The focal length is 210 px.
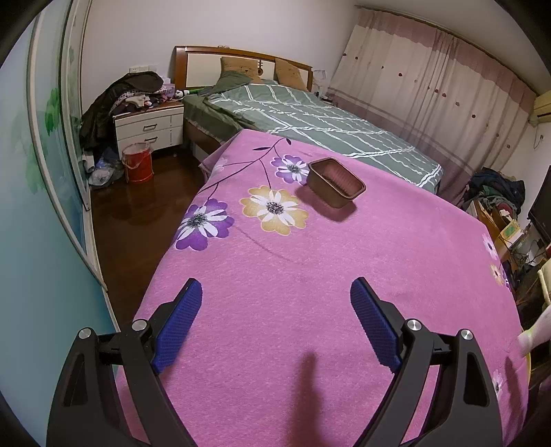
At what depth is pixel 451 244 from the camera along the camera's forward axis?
26.4 cm

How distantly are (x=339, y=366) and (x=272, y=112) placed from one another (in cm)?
146.1

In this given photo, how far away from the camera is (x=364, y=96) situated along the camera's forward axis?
2.520m

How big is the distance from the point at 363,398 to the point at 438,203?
39.7 cm

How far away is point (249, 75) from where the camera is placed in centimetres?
167.5

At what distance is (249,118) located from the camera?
3.556 ft

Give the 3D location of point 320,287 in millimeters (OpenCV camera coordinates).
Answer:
(39, 51, 168)

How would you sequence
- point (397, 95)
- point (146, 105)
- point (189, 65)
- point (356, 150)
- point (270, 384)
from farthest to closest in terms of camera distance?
point (397, 95)
point (189, 65)
point (146, 105)
point (356, 150)
point (270, 384)

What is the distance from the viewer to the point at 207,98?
1359mm

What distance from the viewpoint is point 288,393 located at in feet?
0.333

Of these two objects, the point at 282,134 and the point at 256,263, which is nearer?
the point at 256,263

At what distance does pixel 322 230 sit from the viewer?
8.67 inches

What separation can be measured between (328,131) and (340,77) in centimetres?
236.9

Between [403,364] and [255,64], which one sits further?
[255,64]

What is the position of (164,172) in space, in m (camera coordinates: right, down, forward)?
(-0.865, -0.434, 1.495)

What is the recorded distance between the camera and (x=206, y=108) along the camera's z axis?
4.203ft

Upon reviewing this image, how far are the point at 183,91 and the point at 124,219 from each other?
1231 millimetres

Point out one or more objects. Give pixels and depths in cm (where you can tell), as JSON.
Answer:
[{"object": "nightstand", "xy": [148, 127], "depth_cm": 129.5}, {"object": "brown plastic tray", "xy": [335, 182]}, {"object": "green checked quilt", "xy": [309, 116], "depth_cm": 145.6}, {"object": "pink cover", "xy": [344, 257], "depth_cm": 19.8}, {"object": "red bucket", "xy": [138, 162], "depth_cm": 122.4}]
